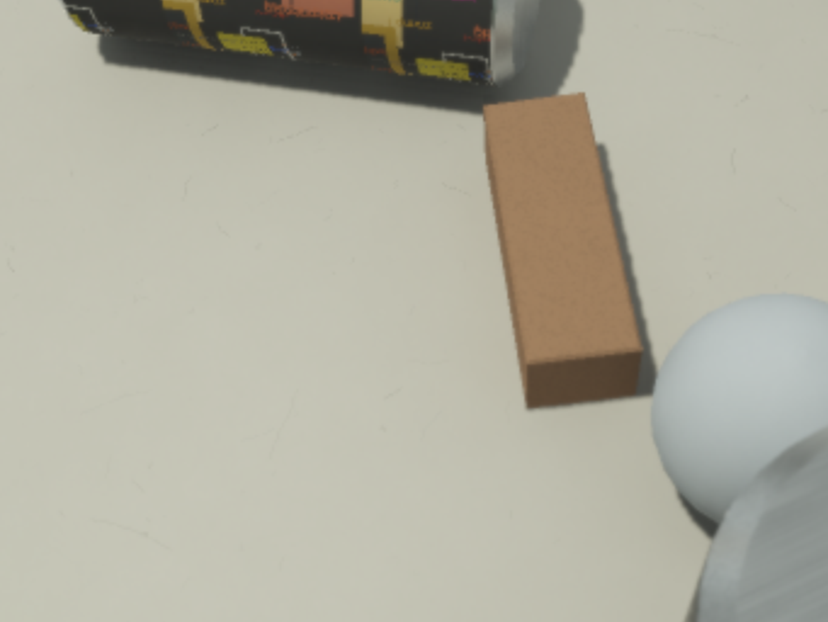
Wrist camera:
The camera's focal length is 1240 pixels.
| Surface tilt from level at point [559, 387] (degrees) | 90 |
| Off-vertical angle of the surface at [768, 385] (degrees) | 69 |
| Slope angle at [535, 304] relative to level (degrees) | 0 |
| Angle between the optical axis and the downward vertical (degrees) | 33 |
